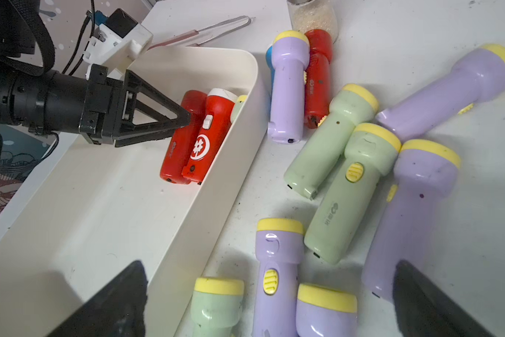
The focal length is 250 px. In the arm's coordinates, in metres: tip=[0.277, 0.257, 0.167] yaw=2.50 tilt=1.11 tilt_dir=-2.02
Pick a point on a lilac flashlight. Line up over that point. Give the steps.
Lilac flashlight: at (280, 233)
Where the gripper would land: (325, 295)
Error right in the image ≈ -0.033 m
Error up in the image ≈ 0.043 m
Image right, in the arm's axes = (cos(yaw), sin(yaw)) = (cos(2.50), sin(2.50)) = (-0.801, 0.598)
Image up, in the arm's axes = (-sin(yaw), cos(yaw)) = (-0.598, -0.801)
Move = error right · image right + error up · image up = -0.033 · (-0.801, 0.598) + 0.043 · (-0.598, -0.801) = (0.001, -0.054) m
Target = tip + move = (0.277, 0.257) + (0.001, -0.054) = (0.278, 0.203) m
Distance to move = √(0.001² + (-0.054)²) = 0.054 m
Lined up before the move (within 0.02 m)? 0.054 ≥ 0.02, so no
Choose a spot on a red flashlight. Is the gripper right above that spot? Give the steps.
Red flashlight: at (221, 99)
Where the gripper would land: (325, 295)
Error right in the image ≈ -0.109 m
Error up in the image ≈ 0.204 m
Image right, in the arm's axes = (cos(yaw), sin(yaw)) = (cos(2.50), sin(2.50)) = (-0.801, 0.598)
Image up, in the arm's axes = (-sin(yaw), cos(yaw)) = (-0.598, -0.801)
Move = error right · image right + error up · image up = -0.109 · (-0.801, 0.598) + 0.204 · (-0.598, -0.801) = (-0.035, -0.229) m
Target = tip + move = (0.277, 0.257) + (-0.035, -0.229) = (0.242, 0.028) m
Distance to move = √((-0.035)² + (-0.229)²) = 0.232 m
Lined up (within 0.02 m)? 0.232 ≥ 0.02, so no
